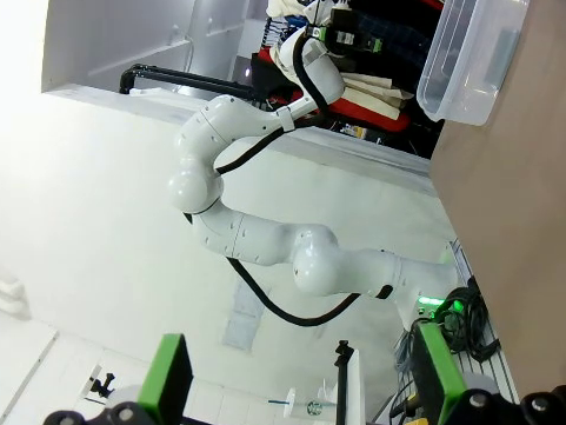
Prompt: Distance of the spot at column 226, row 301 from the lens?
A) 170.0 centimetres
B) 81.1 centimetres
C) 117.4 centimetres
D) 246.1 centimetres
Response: D) 246.1 centimetres

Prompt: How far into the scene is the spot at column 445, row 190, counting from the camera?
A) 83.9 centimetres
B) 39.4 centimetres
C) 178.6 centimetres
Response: A) 83.9 centimetres

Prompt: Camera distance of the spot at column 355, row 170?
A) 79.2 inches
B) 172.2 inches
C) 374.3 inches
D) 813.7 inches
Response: A) 79.2 inches

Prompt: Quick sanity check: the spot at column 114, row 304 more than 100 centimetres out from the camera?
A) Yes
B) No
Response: A) Yes

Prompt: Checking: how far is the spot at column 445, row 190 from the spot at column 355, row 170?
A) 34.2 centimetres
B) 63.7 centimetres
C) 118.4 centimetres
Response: C) 118.4 centimetres

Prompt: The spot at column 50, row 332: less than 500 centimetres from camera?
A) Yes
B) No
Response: A) Yes

